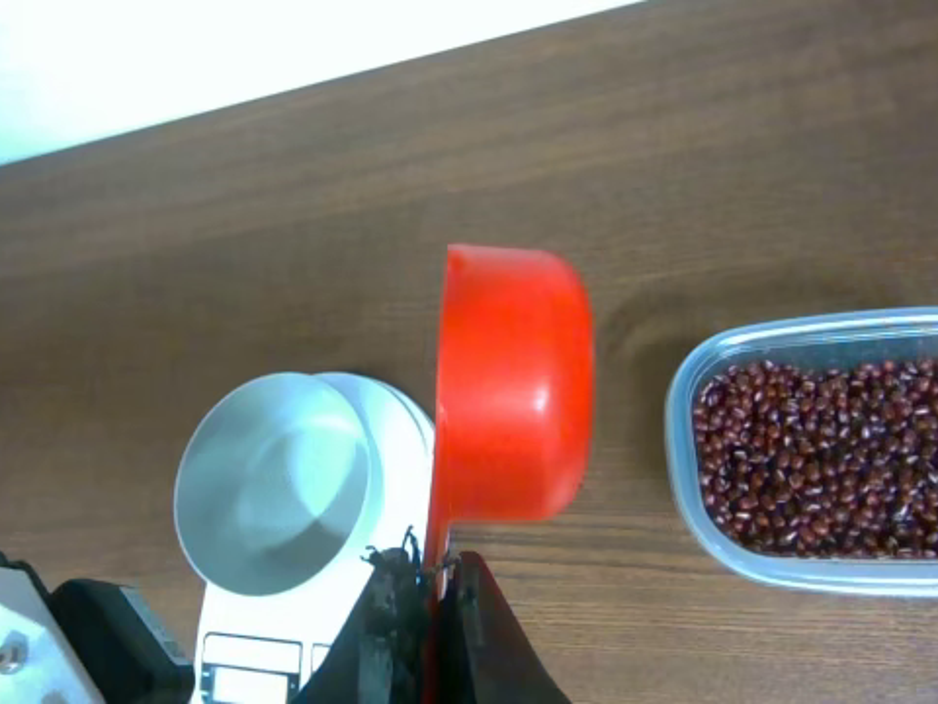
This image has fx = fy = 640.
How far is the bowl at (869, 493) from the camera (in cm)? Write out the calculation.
Actual span ≈ 12.1 cm
Opposite edges: (869, 311), (869, 593)
Span in the image = 593 − 311 = 282 px
Distance = focal length × actual span / span in the image = 640 × 12.1 / 282 = 27.5 cm
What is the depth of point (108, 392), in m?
0.512
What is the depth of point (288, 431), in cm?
39.2
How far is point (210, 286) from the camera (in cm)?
52.1
